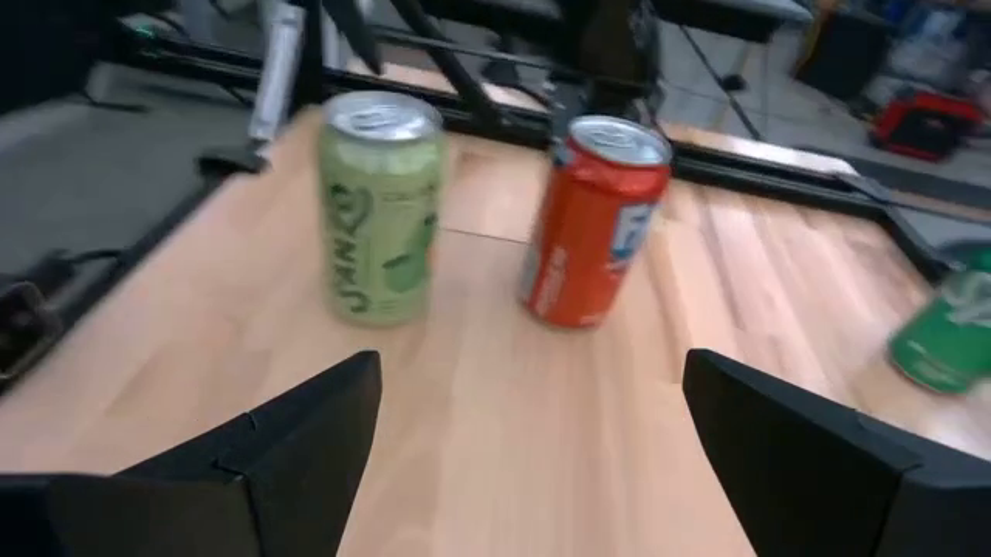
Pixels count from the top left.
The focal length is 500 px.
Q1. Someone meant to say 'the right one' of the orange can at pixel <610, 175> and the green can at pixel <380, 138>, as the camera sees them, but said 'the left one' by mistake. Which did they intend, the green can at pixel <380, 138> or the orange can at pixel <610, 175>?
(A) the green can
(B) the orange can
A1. (B)

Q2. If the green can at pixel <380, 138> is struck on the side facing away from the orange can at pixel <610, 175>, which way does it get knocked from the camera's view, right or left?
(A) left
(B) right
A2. (B)

